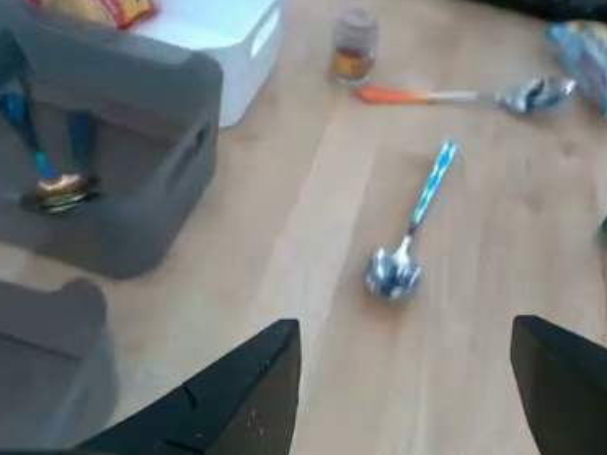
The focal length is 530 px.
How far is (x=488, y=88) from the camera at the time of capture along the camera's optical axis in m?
0.50

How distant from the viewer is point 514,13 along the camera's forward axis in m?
0.59

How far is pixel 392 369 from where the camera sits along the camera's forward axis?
1.028 feet

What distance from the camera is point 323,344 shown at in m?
0.32

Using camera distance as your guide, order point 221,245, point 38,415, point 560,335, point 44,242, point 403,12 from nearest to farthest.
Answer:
point 560,335 → point 38,415 → point 44,242 → point 221,245 → point 403,12

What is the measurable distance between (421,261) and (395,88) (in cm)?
19.3

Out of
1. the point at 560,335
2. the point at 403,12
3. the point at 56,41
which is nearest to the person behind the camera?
the point at 560,335

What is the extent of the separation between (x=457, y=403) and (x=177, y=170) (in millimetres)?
214

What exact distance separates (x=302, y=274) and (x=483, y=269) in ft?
0.42

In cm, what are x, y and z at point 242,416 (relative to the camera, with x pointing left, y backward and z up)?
(0.8, -7.0, -2.5)

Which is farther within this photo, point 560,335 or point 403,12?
point 403,12

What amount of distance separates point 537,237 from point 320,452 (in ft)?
0.75

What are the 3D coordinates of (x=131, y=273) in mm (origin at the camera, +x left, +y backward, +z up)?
(103, -330, -28)

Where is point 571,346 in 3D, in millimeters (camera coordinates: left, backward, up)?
(-45, -83, -20)

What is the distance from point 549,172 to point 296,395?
0.40 meters

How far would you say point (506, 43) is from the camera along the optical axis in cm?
55.3

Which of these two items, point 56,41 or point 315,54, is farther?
point 315,54

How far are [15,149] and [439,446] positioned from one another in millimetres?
351

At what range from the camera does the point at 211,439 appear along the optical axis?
61 millimetres

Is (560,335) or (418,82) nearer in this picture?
(560,335)

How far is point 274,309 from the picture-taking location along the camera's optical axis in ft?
1.10

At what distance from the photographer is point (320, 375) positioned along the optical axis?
1.012 feet

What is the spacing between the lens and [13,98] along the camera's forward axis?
41.8 cm
